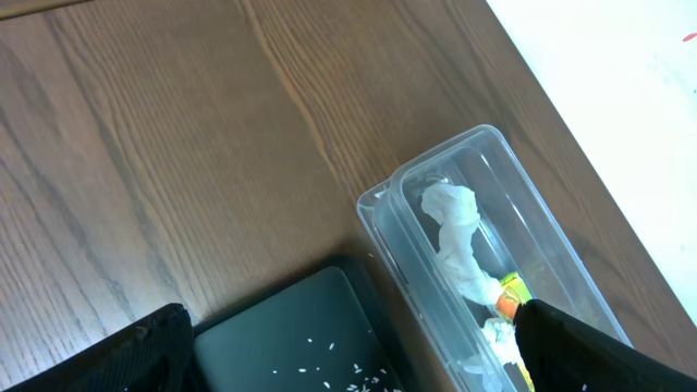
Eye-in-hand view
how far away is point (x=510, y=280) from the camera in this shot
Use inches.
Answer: 15.8 inches
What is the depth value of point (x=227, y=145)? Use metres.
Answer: 0.379 metres
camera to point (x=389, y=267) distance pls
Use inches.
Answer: 15.3 inches
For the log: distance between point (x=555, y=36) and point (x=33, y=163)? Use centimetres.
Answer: 62.6 centimetres
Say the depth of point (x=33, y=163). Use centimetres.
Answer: 32.6 centimetres
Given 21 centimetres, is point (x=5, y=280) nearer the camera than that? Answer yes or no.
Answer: no
